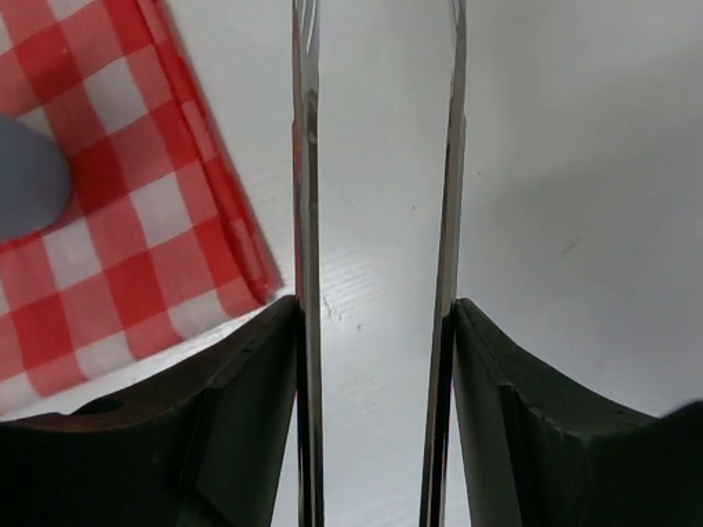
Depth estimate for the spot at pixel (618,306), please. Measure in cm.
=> 24.9 centimetres
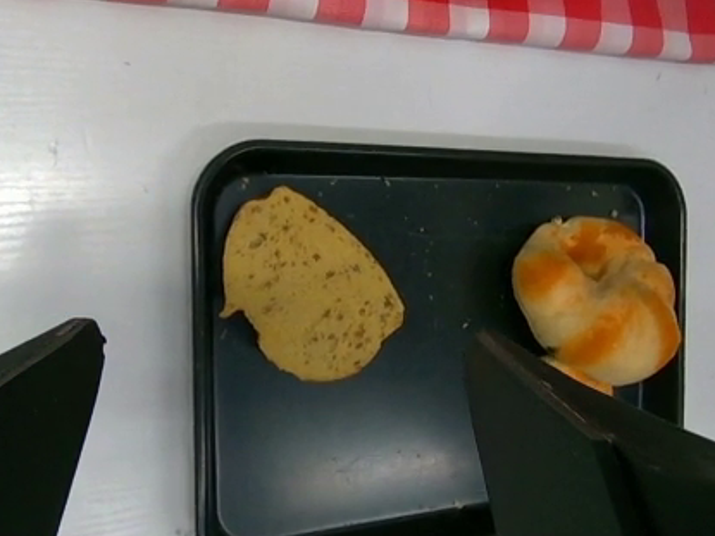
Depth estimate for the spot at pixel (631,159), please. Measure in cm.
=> 45.8 centimetres
